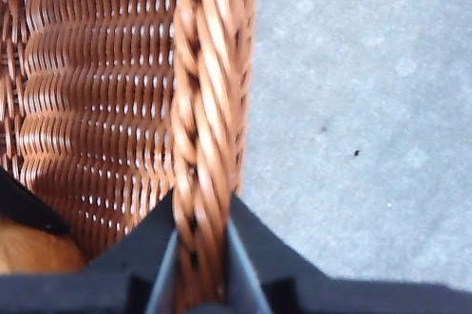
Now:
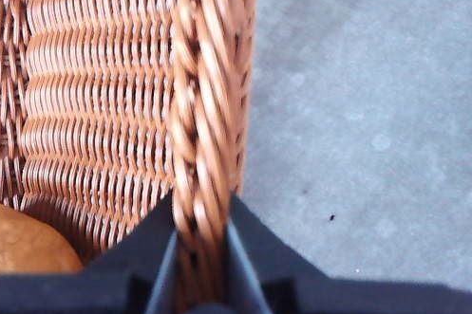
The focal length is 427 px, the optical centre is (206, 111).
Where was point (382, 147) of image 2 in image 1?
[406, 72]
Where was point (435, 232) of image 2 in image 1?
[471, 156]
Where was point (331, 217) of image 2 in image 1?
[356, 153]
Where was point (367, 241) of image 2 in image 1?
[396, 173]
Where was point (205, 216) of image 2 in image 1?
moved
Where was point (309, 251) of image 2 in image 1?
[334, 191]
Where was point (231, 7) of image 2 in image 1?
moved
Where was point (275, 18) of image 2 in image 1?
out of view
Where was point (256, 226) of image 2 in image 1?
on the gripper
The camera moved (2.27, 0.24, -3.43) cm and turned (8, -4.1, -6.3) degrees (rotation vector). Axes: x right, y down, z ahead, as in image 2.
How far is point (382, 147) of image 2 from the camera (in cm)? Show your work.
Match in image 1: (406, 72)
Lens distortion: small
Without the rotation = (406, 72) rotated by (-8, 4.1, 6.3) degrees = (445, 156)
Parallax in x = 445 - 382 = 63 px
Pixels from centre = 445 - 206 = 239 px
Depth = (focal length * move right - pixels from centre * move ahead) / parallax = (427 * 2.27 - 239 * (-3.43)) / 63 = (969.29 - (-819.77)) / 63 = 1789.06 / 63 = 28.4 cm
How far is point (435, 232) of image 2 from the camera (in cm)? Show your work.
Match in image 1: (471, 156)
Lens distortion: small
Without the rotation = (471, 156) rotated by (-8, 4.1, 6.3) degrees = (514, 255)
Parallax in x = 514 - 435 = 79 px
Pixels from centre = 514 - 206 = 308 px
Depth = (focal length * move right - pixels from centre * move ahead) / parallax = (427 * 2.27 - 308 * (-3.43)) / 79 = (969.29 - (-1056.44)) / 79 = 2025.73 / 79 = 25.6 cm
